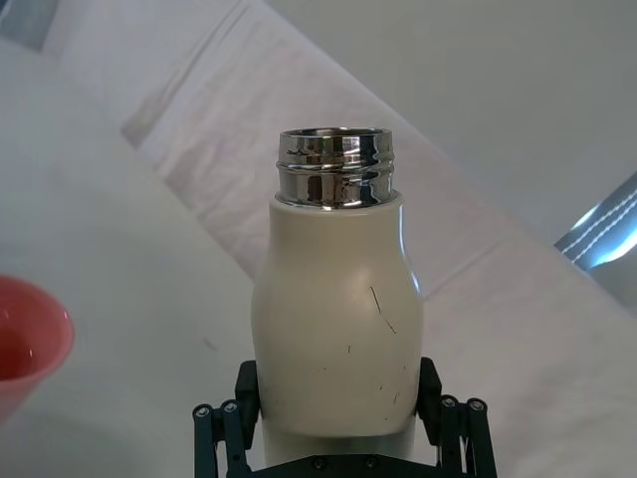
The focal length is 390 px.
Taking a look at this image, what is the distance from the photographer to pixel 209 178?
661 millimetres

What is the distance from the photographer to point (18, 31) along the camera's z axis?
29.88 inches

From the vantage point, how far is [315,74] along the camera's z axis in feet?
1.941

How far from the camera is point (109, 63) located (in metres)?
0.728

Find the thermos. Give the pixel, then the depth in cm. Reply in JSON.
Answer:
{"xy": [337, 318], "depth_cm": 13.1}

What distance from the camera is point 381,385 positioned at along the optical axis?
0.141m

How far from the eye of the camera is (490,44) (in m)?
0.706

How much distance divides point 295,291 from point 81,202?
16.04 inches

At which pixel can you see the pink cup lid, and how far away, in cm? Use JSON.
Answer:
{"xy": [24, 344], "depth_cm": 20.6}

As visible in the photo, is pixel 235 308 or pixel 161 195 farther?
pixel 161 195

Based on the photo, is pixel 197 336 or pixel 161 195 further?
pixel 161 195

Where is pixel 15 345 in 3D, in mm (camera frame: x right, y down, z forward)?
(-163, 53, 206)

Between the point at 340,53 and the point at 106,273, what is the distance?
0.694 meters

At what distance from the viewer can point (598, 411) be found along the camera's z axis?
478 millimetres

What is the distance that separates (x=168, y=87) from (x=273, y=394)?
0.680 meters

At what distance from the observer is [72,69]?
76.2cm

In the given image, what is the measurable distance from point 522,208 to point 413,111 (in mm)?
286

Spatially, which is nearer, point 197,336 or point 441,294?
point 197,336

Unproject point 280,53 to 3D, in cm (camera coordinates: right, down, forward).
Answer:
(-6.5, -30.1, 61.1)
